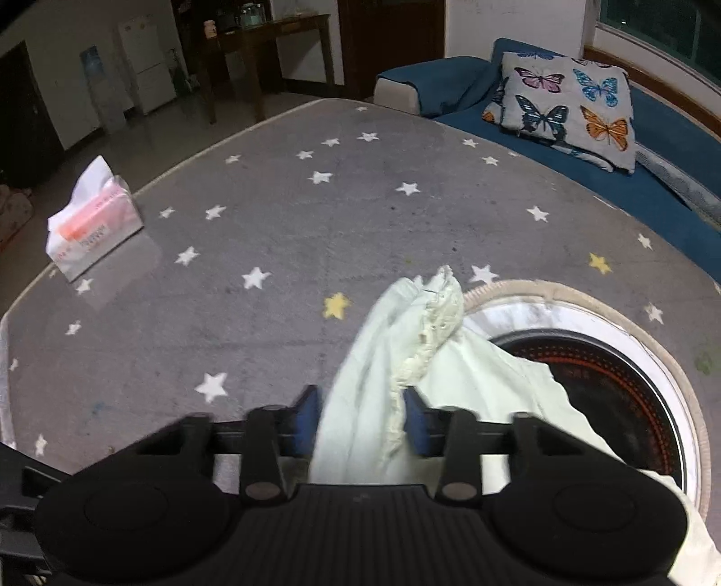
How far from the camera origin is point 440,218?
0.301 meters

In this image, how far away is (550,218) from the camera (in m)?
0.301

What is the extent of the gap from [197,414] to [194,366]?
3.8cm

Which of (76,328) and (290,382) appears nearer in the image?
(290,382)

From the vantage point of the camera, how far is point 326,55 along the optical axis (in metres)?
2.059

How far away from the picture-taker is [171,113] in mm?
2768

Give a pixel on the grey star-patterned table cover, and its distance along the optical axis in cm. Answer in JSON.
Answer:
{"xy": [280, 216], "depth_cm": 31.6}

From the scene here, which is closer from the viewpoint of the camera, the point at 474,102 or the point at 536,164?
the point at 536,164

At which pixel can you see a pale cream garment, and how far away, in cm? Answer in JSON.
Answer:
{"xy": [405, 360], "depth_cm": 16.5}

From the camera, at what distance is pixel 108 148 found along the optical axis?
2.516 meters

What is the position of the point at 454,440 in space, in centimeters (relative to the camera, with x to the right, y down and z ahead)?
(2.2, 3.1, 7.4)

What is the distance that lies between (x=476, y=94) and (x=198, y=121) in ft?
7.958

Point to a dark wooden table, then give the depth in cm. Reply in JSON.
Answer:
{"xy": [251, 45], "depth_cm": 156.6}

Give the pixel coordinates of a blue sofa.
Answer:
(653,180)

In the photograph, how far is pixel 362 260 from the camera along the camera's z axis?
273 millimetres

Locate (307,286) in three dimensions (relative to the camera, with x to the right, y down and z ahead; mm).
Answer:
(-43, -20, 259)

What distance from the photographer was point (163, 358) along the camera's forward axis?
22.5cm

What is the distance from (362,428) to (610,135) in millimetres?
1465

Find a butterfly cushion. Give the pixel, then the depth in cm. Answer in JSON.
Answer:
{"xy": [568, 104], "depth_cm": 95.4}

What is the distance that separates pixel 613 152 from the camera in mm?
933

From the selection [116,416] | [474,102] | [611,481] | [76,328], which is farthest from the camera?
[474,102]

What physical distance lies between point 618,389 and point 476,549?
0.234 meters
